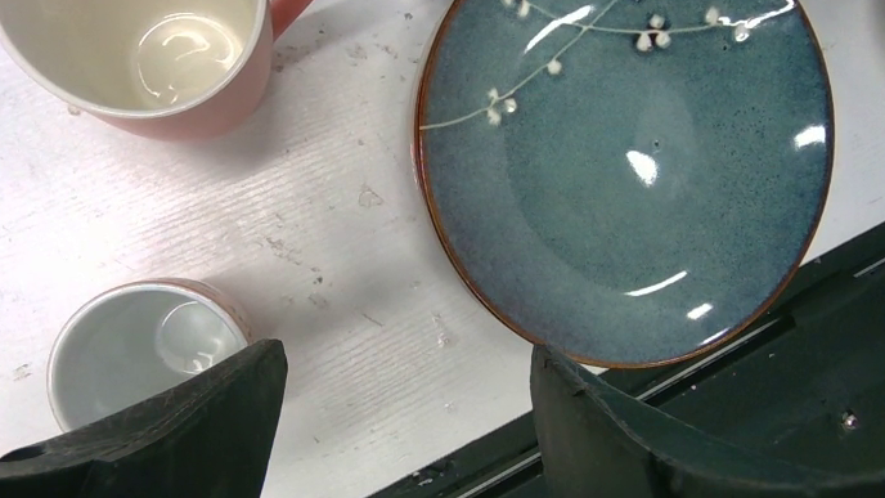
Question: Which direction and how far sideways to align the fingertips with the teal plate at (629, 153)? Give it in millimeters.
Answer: Right: 105 millimeters.

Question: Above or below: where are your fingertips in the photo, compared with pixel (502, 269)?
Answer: Below.

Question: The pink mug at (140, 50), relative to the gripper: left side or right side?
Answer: Left.

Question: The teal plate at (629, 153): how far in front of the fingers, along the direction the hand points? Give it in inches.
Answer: 5.8 inches.

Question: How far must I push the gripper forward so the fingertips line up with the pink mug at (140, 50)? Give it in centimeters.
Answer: 16.9 centimeters.

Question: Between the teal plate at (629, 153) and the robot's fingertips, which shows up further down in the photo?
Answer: The robot's fingertips.

